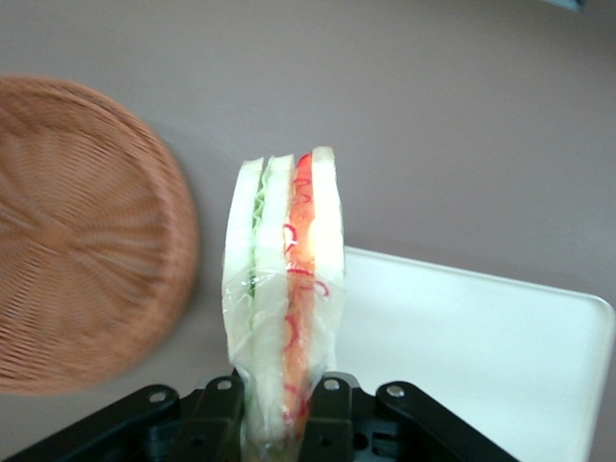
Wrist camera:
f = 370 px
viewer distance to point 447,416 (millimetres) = 101
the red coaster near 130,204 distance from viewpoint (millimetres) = No red coaster visible.
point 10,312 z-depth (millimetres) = 380
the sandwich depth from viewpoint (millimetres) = 137
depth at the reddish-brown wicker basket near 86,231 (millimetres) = 383
